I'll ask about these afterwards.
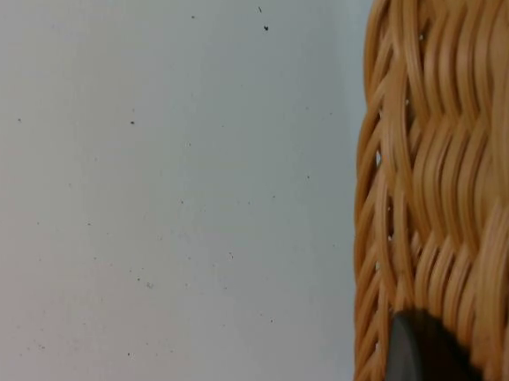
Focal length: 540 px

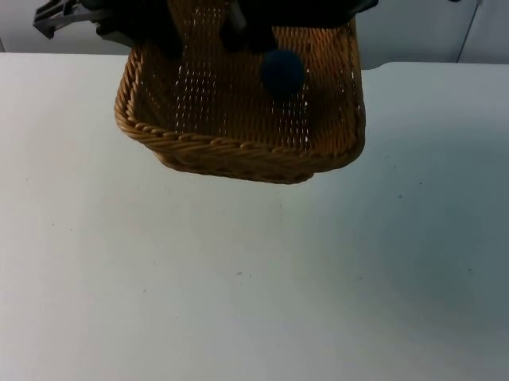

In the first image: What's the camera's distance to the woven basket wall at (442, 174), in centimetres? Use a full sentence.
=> The z-distance from the camera to the woven basket wall at (442, 174) is 11.4 centimetres.
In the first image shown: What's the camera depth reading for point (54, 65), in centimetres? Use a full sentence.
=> Point (54, 65) sits 25.6 centimetres from the camera.
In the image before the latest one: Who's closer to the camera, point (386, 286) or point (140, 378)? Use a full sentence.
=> Between point (386, 286) and point (140, 378), the lens is nearest to point (386, 286).
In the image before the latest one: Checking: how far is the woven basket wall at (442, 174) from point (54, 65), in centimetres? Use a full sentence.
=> distance from the woven basket wall at (442, 174) to point (54, 65) is roughly 20.3 centimetres
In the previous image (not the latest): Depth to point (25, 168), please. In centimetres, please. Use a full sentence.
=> The camera sees point (25, 168) at a depth of 24.9 centimetres.
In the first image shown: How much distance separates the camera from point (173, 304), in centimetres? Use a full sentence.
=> From the lens, point (173, 304) is about 27.7 centimetres away.
